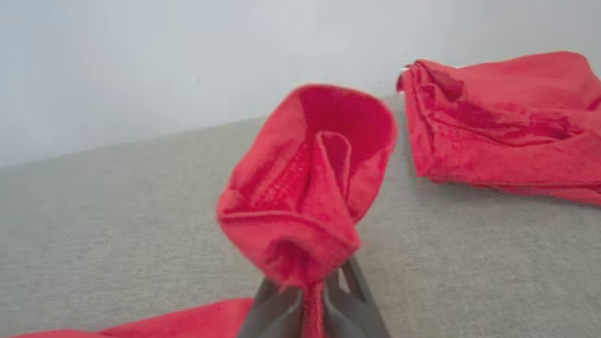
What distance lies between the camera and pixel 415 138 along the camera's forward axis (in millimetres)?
248

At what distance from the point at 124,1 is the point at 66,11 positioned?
74mm

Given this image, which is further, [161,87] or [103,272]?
[161,87]

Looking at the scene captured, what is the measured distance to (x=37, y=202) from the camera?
1.096 ft

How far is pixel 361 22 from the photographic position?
0.515 m

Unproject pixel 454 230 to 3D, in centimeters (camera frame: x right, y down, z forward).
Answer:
(9.2, 3.6, 22.0)

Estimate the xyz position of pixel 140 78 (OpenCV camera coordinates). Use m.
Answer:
(-0.215, -0.119, 0.548)

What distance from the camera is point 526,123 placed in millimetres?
226

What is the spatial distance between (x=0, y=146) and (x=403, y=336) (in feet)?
2.172

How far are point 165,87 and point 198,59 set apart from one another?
0.205 feet

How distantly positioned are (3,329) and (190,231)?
4.76 inches

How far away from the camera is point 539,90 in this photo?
0.269m

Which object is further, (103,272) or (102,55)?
(102,55)

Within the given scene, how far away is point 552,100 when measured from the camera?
261 mm

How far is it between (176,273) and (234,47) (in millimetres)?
372

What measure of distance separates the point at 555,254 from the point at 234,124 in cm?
30.8

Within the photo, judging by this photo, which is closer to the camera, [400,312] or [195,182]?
[400,312]

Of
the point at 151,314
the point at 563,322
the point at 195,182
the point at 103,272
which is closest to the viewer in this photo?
the point at 563,322

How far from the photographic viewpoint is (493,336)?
162mm

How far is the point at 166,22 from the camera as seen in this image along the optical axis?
514 mm

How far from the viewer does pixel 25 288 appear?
242 mm

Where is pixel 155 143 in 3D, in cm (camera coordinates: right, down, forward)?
(-14.5, -2.4, 39.6)

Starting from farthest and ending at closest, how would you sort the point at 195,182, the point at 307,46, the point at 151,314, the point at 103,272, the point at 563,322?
the point at 307,46 > the point at 195,182 > the point at 103,272 > the point at 151,314 > the point at 563,322
